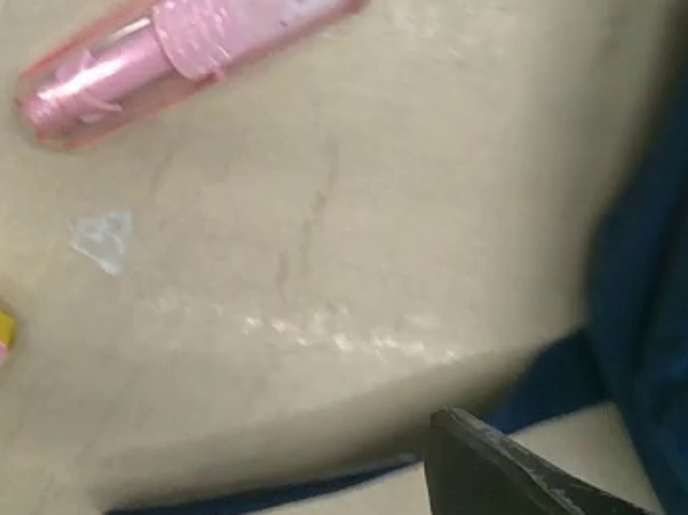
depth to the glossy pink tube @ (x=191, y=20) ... 18.8 centimeters
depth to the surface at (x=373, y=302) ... 23.5 centimeters
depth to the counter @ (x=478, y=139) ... 22.6 centimeters
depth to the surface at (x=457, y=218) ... 23.2 centimeters
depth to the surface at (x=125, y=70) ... 18.9 centimeters
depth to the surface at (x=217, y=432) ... 23.7 centimeters
